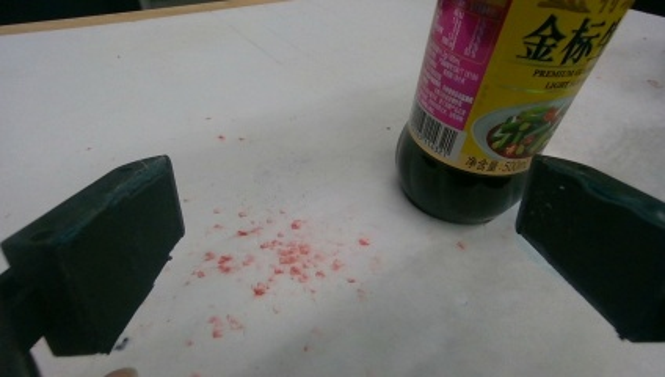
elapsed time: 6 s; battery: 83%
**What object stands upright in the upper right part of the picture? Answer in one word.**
Bottle

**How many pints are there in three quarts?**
There are six pints in three quarts.

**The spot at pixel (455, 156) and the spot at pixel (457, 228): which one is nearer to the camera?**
The closer one is the spot at pixel (455, 156).

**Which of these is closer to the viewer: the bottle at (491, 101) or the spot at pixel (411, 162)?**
The bottle at (491, 101) is closer.

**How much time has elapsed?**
6 s

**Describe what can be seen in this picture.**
A bottle with a yellow and pink label stands on a pale white surface, with small red crumbs scattered in front of it. Two dark gripper jaws reach in from the left and right edges.

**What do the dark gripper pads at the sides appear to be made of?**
Foam or rubber

